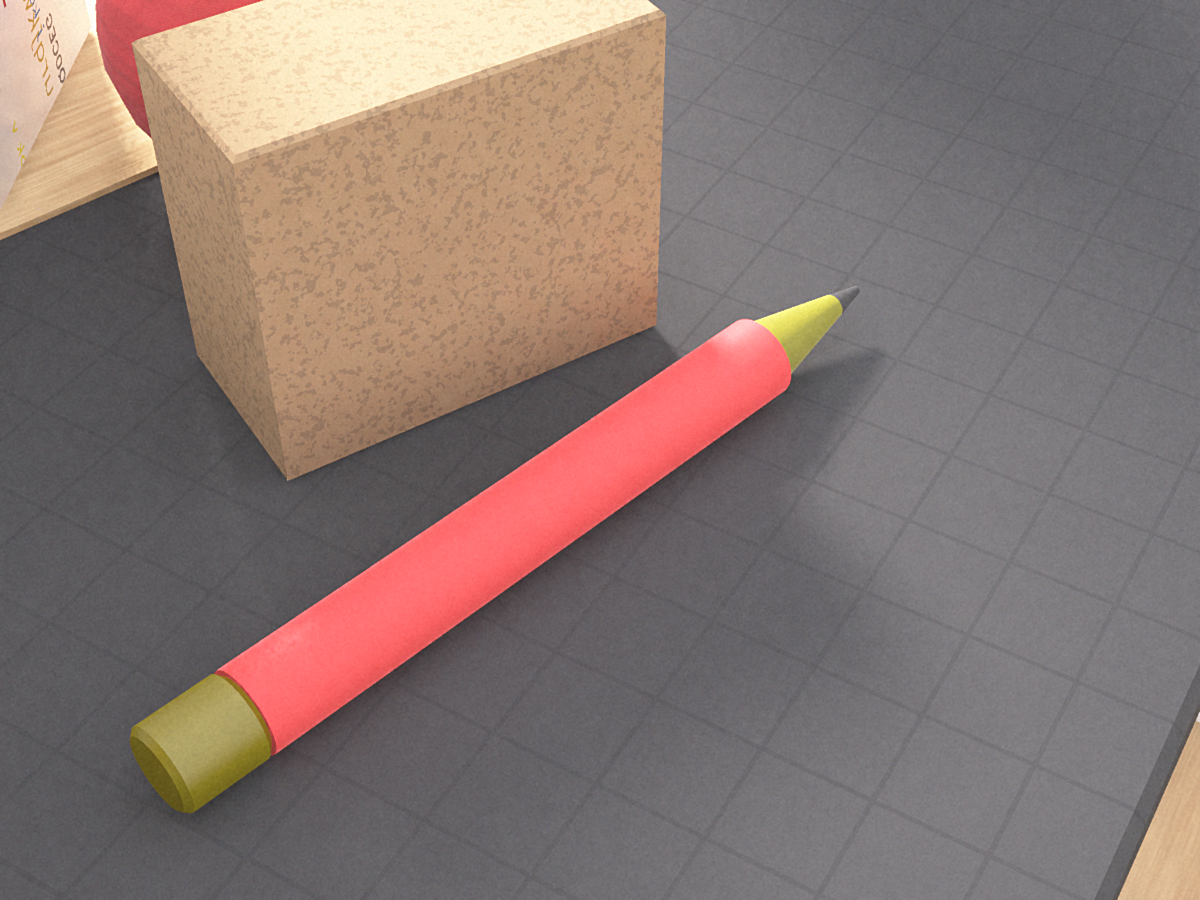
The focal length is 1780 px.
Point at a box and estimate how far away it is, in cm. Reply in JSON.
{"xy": [405, 201], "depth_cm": 26.3}
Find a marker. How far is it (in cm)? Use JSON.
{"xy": [467, 559], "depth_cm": 25.8}
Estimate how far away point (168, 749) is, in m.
0.23
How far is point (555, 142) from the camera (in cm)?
27.3
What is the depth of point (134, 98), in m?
0.31
